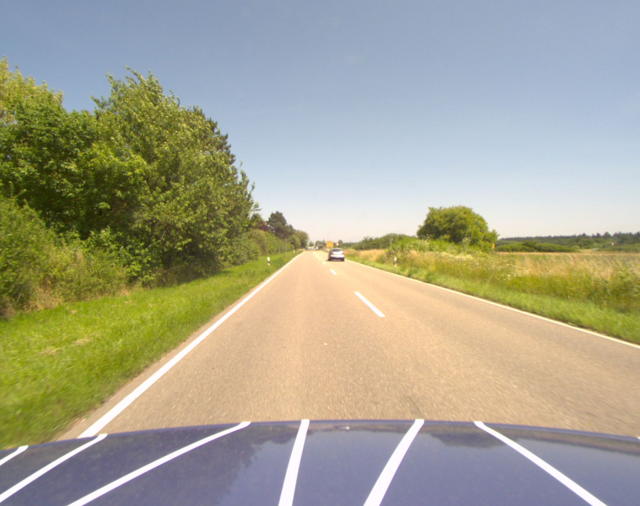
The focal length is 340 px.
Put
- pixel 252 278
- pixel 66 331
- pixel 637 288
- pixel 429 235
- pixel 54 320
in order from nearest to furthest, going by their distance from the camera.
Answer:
1. pixel 66 331
2. pixel 637 288
3. pixel 54 320
4. pixel 252 278
5. pixel 429 235

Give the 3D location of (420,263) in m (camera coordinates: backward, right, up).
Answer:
(-20.61, 5.99, -0.60)

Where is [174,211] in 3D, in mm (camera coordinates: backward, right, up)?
(-14351, -6331, 1802)

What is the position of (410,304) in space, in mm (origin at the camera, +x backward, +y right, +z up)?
(-10030, 2632, -1489)

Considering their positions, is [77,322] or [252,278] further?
[252,278]

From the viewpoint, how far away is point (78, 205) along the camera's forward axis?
551 inches

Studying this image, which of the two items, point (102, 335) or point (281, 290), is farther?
point (281, 290)

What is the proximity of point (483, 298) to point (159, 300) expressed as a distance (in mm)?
11148

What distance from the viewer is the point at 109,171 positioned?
40.9 feet

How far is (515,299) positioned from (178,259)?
15.0 meters

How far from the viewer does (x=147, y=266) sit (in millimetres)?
14724

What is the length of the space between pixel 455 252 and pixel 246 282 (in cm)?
2004

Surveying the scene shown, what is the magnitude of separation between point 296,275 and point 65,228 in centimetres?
1171

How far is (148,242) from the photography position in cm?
1491

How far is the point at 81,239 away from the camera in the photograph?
13.0 meters

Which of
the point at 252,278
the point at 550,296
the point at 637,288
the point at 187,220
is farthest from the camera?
the point at 252,278

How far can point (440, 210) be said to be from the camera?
1409 inches

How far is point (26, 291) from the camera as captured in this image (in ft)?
28.9

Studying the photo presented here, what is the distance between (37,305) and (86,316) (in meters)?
1.58

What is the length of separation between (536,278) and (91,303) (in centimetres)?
1495

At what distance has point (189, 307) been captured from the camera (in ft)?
29.2

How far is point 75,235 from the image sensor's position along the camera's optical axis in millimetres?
12827

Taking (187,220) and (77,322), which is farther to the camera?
(187,220)
